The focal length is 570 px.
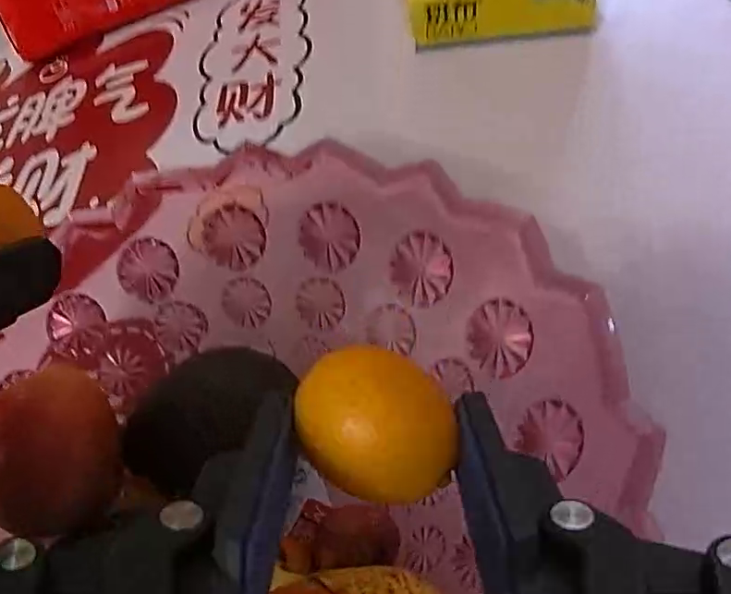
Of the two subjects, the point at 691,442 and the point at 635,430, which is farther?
the point at 691,442

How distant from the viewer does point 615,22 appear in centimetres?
35.5

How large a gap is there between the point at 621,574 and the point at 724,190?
0.284 metres

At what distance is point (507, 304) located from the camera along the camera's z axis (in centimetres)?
20.0

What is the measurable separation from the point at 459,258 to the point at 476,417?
0.114 metres

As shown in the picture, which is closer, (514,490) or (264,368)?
(514,490)

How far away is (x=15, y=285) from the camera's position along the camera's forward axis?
119 mm

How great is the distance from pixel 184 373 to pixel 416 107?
0.218m

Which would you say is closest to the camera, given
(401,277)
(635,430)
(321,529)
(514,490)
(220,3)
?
(514,490)

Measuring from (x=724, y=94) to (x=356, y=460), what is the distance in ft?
1.171

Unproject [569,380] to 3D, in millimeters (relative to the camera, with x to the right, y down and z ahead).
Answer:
(68, 28, 178)

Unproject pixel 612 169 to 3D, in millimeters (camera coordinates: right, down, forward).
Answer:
(137, -70, 288)

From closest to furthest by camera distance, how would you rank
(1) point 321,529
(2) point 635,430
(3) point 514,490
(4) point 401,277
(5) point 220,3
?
1. (3) point 514,490
2. (2) point 635,430
3. (1) point 321,529
4. (4) point 401,277
5. (5) point 220,3

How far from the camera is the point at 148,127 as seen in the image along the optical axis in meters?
0.364

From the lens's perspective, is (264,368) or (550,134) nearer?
(264,368)

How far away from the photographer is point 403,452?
101 mm

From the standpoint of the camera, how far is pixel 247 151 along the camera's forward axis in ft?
0.763

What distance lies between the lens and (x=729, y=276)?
0.801 ft

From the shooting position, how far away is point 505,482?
8.7 cm

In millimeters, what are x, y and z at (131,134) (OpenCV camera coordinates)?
(-165, -113, 363)

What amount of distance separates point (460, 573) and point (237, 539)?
136mm

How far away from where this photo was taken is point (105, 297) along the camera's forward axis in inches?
9.30

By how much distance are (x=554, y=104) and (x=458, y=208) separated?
6.33 inches
